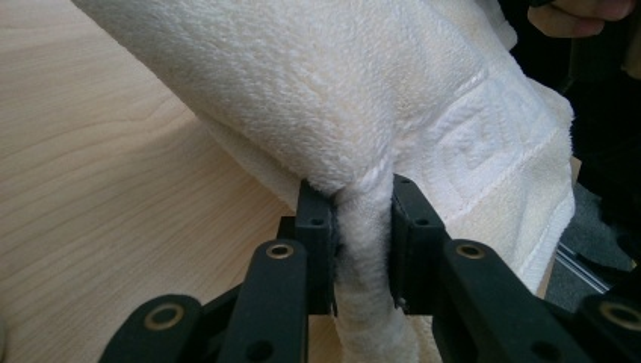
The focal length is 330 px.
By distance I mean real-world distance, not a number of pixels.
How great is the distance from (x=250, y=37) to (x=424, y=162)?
0.069 meters

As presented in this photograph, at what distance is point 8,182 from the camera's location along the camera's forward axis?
152 mm

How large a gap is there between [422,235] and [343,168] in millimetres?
24

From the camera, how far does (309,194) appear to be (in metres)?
0.087

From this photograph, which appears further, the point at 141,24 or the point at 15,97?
the point at 15,97

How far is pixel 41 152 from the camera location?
0.165 metres

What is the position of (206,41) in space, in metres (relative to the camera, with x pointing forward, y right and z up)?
(0.069, -0.024, 0.030)

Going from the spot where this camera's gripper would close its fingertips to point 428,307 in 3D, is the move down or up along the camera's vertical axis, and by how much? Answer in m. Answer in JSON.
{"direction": "down", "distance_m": 0.024}

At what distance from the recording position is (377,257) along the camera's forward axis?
8.7 centimetres

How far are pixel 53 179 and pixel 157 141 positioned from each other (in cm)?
5.2

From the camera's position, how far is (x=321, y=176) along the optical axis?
83 millimetres

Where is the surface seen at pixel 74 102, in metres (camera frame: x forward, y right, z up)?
(0.188, -0.142, 0.046)

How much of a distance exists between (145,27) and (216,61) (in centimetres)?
1.7

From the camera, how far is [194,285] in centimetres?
14.9

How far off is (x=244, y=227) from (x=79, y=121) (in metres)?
0.111

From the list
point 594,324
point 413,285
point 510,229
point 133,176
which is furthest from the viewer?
point 133,176

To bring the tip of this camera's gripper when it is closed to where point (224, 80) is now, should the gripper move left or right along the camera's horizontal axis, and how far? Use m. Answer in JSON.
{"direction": "left", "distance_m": 0.031}

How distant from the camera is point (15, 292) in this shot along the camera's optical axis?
0.426ft

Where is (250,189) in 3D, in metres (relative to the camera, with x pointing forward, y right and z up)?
(0.187, -0.040, -0.005)

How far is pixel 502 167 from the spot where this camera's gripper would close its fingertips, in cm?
6.4

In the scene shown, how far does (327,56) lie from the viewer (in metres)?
0.077

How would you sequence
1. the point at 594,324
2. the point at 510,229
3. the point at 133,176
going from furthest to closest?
the point at 133,176 → the point at 510,229 → the point at 594,324

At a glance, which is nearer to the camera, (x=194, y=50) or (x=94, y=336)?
(x=194, y=50)

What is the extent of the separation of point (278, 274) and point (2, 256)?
0.144 m

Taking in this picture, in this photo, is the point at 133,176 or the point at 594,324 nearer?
the point at 594,324

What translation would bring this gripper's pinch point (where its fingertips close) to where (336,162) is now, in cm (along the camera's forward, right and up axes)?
(-3.4, -0.6, 1.2)

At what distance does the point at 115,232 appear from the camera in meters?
0.153
